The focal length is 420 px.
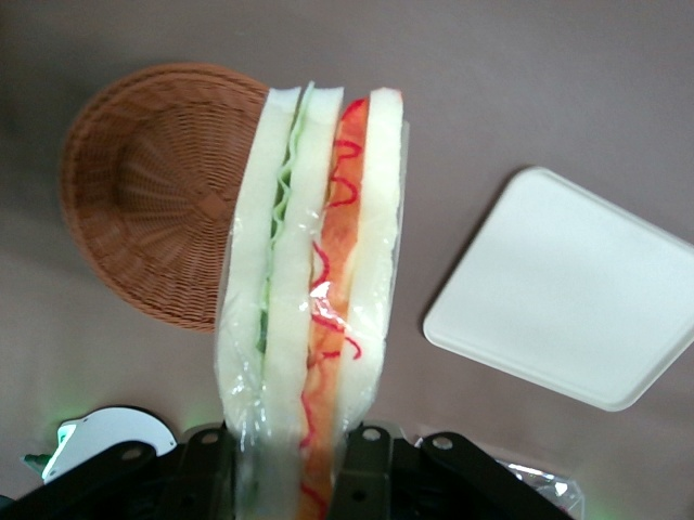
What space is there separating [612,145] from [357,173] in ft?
1.565

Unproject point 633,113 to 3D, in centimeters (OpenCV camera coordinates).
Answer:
(32.0, -17.2, 47.1)

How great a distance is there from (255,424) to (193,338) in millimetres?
493

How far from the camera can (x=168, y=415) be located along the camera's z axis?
0.625 m

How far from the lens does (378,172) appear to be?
0.134m

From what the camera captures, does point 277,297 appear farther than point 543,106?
No

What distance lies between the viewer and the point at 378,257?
5.02 inches

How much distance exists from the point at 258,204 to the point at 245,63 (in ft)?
1.192

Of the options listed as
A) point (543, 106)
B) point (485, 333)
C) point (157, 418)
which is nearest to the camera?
point (543, 106)

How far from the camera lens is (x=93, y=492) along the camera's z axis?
3.63 inches

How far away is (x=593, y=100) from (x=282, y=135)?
0.459 metres

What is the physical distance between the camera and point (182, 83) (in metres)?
0.398

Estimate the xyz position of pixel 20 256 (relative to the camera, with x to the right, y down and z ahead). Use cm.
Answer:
(-40.2, -1.1, 50.9)

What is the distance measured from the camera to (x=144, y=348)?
573 mm

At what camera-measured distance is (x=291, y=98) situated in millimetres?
144

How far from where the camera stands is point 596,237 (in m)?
0.532

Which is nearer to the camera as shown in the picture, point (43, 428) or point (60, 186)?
point (60, 186)

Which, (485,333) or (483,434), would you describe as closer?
(485,333)

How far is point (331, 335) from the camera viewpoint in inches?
4.79

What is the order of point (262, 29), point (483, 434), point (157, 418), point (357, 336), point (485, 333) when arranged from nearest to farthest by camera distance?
1. point (357, 336)
2. point (262, 29)
3. point (485, 333)
4. point (157, 418)
5. point (483, 434)

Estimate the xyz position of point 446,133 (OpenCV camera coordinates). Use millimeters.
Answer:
(108, -148, 471)

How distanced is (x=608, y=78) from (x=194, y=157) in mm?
459

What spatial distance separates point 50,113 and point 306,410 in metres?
0.490
